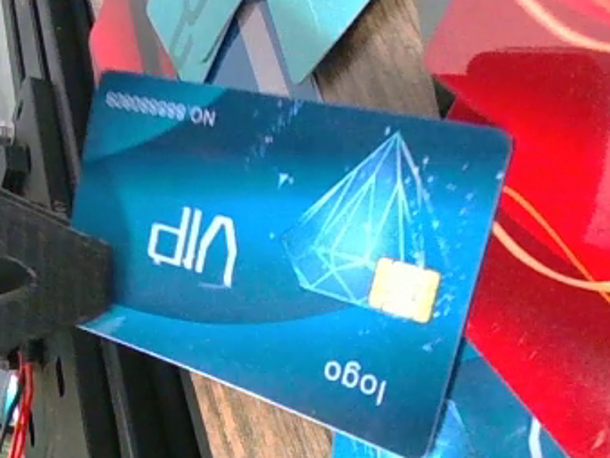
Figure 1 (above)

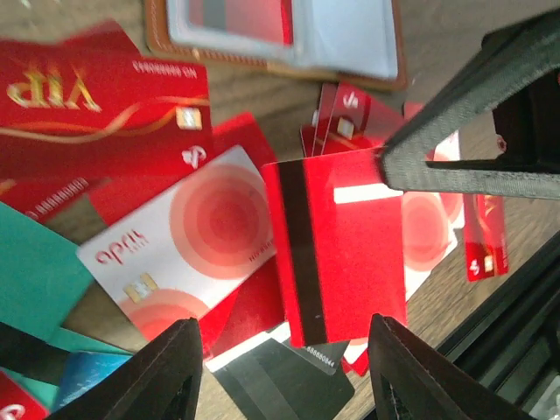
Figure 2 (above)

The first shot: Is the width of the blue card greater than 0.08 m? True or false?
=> False.
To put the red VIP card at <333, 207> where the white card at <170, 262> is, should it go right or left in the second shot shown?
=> Left.
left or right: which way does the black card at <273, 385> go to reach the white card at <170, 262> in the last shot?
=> Left.
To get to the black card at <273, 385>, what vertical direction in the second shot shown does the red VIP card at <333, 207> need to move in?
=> Down.
